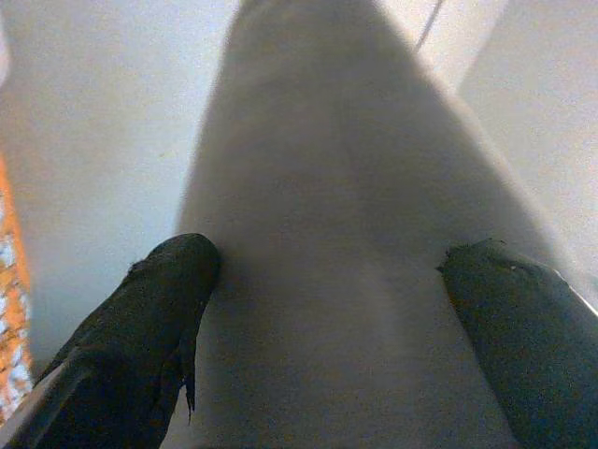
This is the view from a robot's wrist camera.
The camera sees the spot at pixel (x=440, y=259) at a depth of 101 mm.
Measured from the camera, the spot at pixel (x=452, y=339) is 88 mm away.
The depth of the spot at pixel (x=400, y=256) is 102 mm.
The vector from the spot at pixel (x=400, y=256) to the spot at pixel (x=452, y=339) has a length of 24 mm.
Comparing the spot at pixel (x=274, y=433) and the spot at pixel (x=271, y=233), the smaller distance from the camera belongs to the spot at pixel (x=274, y=433).
In camera coordinates, the spot at pixel (x=480, y=333) has a depth of 81 mm.
The spot at pixel (x=501, y=359) lies at roughly 73 mm from the camera.
